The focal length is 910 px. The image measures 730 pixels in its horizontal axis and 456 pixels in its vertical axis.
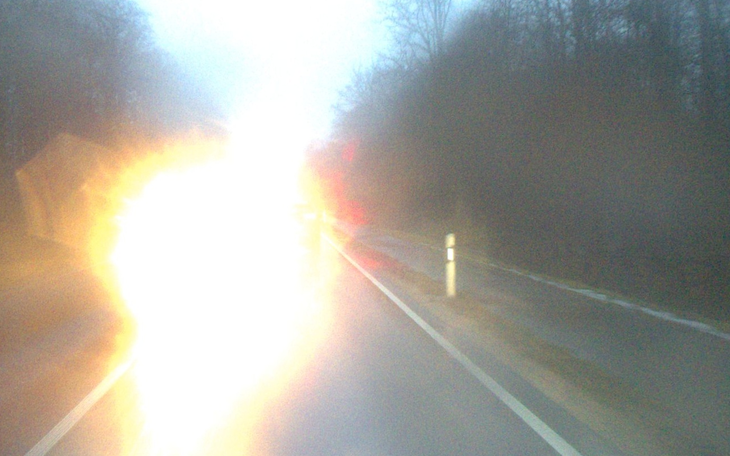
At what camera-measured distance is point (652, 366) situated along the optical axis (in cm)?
925

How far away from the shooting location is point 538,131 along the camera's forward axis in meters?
36.1

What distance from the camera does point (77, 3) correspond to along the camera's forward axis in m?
31.9

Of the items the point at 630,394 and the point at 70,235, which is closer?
the point at 630,394

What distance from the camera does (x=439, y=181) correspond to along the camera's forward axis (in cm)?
5569

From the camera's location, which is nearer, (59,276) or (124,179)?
(59,276)

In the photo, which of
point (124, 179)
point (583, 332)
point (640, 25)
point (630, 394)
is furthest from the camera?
point (124, 179)

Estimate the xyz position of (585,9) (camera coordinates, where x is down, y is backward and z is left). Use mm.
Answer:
(-6252, -27568, -6594)

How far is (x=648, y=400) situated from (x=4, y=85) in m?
27.1

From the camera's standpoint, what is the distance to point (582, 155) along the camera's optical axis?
30.1 meters

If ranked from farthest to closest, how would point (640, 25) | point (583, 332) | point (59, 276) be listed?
point (640, 25), point (59, 276), point (583, 332)

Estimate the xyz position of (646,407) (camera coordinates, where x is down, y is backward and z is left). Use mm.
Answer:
(1345, -7352, -2209)

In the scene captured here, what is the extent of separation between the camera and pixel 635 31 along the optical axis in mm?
24497

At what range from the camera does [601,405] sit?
7381 mm

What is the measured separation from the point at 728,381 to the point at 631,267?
18.5 m

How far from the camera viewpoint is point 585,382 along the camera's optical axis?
8179 mm

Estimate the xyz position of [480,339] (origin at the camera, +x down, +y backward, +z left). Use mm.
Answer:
(1240, -10722, -1346)

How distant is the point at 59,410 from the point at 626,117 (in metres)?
21.1

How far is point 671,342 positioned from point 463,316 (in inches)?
117

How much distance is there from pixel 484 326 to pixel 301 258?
1399 centimetres

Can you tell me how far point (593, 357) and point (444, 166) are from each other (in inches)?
1822

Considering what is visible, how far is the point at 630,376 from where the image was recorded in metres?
8.30

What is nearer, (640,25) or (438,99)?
(640,25)
